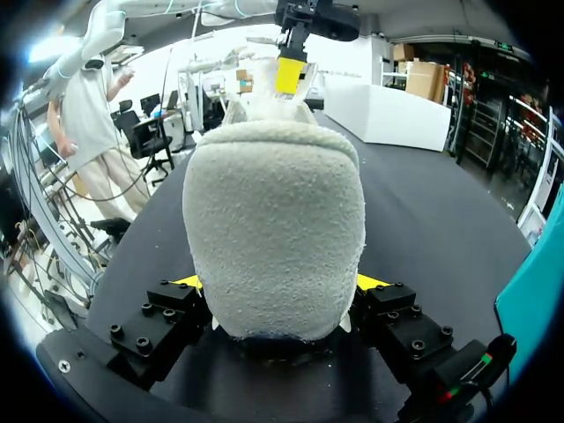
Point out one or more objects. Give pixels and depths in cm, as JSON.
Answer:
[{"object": "black worktop", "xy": [432, 221], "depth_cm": 17.6}, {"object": "pale shoe", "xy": [274, 212], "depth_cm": 5.4}]

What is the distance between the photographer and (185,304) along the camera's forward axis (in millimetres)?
66

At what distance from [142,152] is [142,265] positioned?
226.8cm

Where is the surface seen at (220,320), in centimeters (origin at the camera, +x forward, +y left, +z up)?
(6.9, 2.8, -5.0)

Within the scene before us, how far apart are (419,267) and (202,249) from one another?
6.82 inches

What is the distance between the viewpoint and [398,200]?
21.1 cm

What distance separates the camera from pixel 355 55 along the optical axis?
9.925 feet

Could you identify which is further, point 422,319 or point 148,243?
point 148,243

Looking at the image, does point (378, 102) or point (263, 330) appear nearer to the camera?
point (263, 330)

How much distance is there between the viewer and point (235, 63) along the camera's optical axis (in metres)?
1.276

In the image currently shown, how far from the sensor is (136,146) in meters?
1.588

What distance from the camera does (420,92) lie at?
2.055 m

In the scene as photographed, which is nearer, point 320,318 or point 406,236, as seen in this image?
point 320,318

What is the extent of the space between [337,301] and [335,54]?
185.71 inches

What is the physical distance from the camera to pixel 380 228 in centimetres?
17.4

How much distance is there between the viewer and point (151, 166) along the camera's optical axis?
6.147 feet

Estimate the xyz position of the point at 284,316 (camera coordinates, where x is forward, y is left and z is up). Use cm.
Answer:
(6.3, 0.0, -4.1)

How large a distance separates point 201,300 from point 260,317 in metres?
0.039
